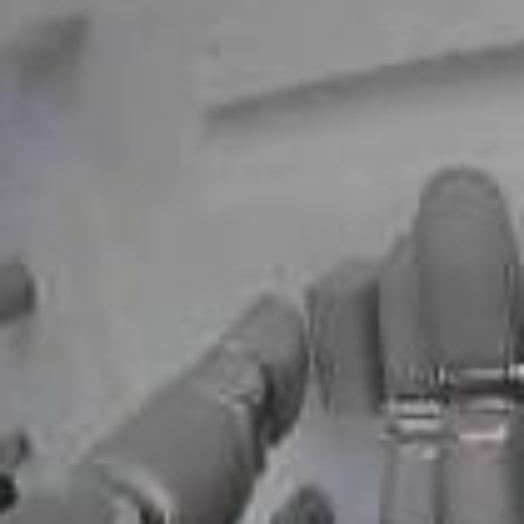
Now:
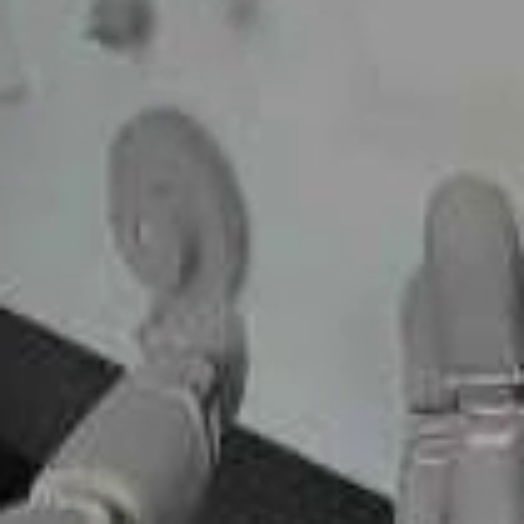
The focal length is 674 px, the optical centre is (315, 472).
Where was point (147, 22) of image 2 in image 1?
out of view
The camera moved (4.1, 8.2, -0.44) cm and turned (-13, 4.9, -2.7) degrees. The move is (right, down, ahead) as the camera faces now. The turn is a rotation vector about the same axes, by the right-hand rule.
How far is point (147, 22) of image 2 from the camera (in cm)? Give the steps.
Same point in image 1: out of view, so can't triangulate
Depth ≈ 18.9 cm
